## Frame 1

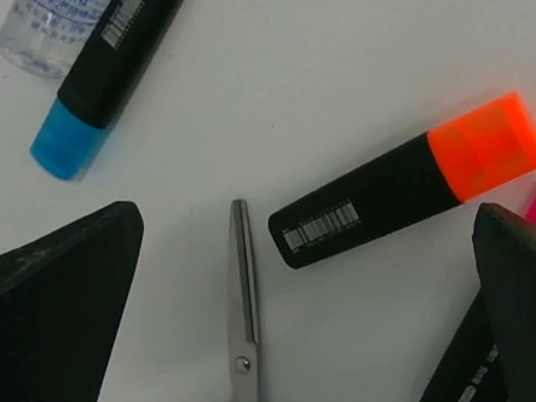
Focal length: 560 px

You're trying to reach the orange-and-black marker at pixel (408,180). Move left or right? right
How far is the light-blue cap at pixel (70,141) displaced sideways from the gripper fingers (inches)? 4.1 to the left
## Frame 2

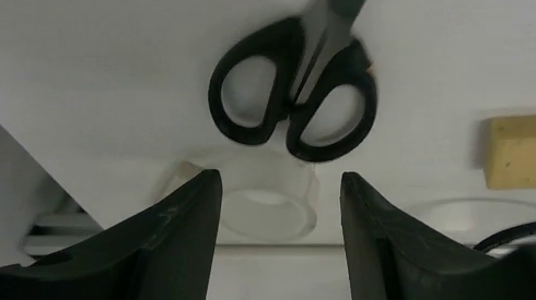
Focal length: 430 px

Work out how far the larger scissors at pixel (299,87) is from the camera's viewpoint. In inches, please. 6.3
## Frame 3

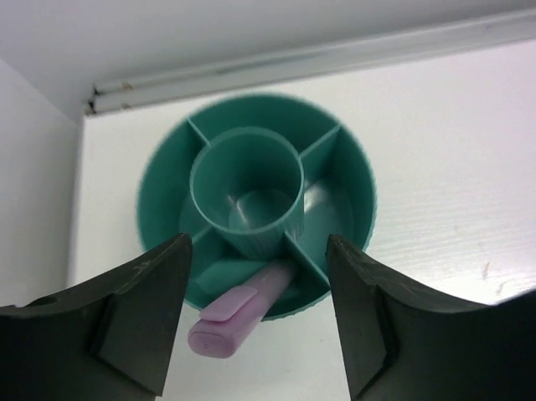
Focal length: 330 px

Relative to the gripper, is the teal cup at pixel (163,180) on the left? yes
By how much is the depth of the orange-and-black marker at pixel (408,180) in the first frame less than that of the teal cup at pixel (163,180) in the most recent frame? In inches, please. 1.5
